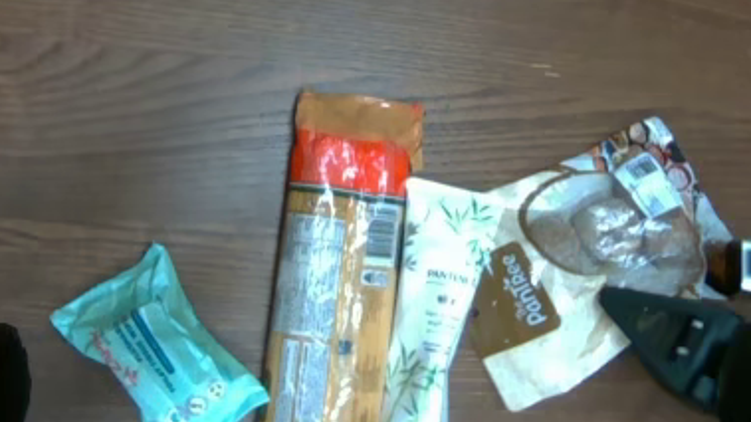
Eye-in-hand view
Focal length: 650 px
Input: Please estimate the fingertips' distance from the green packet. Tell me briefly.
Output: Distance from the fingertips to the green packet: 35.0 cm.
